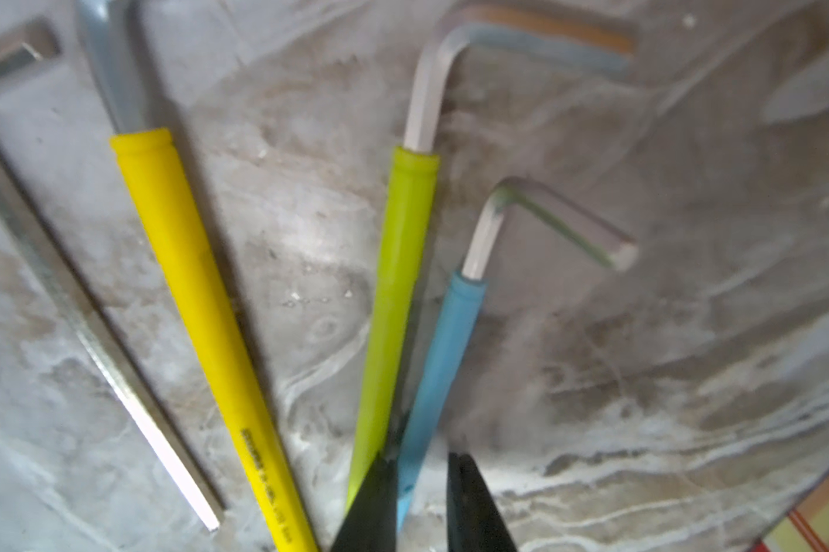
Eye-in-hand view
[request] The bare steel key near column 53, row 268 sideways from the fingers: how far? Tell me briefly.
[reply] 7.9 centimetres left or so.
[request] left or right of the jaws: the yellow key near column 199, row 292
Tell me briefly.
[reply] Left!
[request] Tell me how to nudge the arm so it's aiming right at the green key near column 396, row 297. Tell me briefly.
[reply] 0.6 centimetres left and 4.6 centimetres up in the gripper's frame.
[request] Determine whether the blue key near column 442, row 351 is within 5 centimetres of the end-effector fingertips. Answer yes or no.
[reply] yes
[request] In the approach direction, what's the distance between the fingertips and the bare steel key near column 53, row 268? Tell me briefly.
[reply] 1.0 centimetres more.
